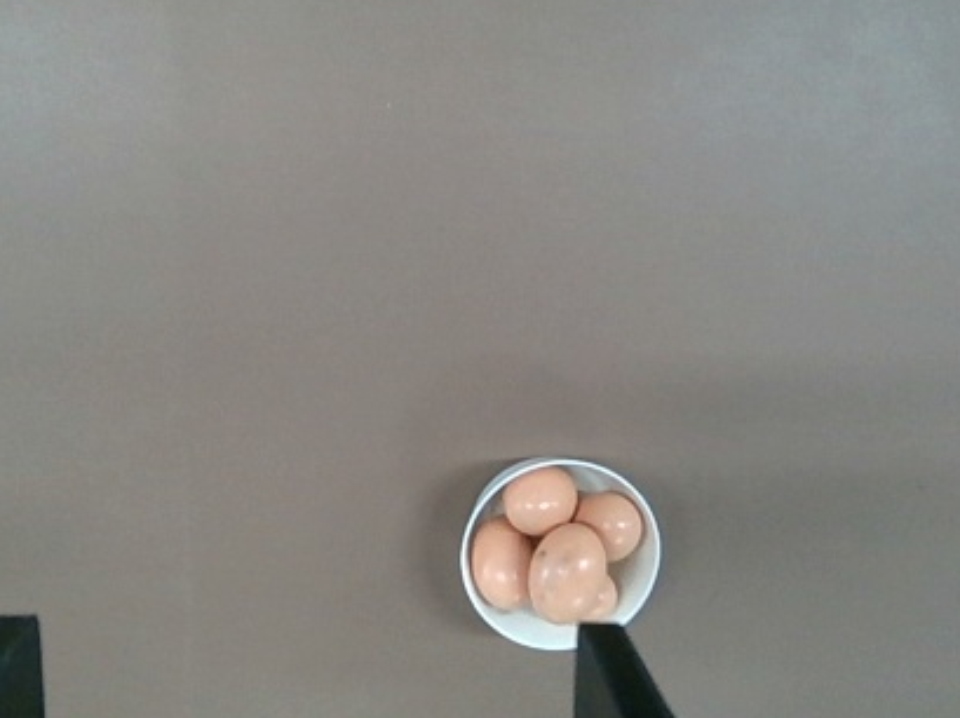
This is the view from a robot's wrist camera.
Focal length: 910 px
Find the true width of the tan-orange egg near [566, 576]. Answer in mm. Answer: roughly 43 mm
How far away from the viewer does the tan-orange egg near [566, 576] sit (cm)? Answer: Looks like 51.0 cm.
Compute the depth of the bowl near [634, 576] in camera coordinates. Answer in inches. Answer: It's roughly 21.7 in from the lens.
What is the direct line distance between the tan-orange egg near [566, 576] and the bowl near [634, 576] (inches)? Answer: Roughly 2.6 in in a straight line.
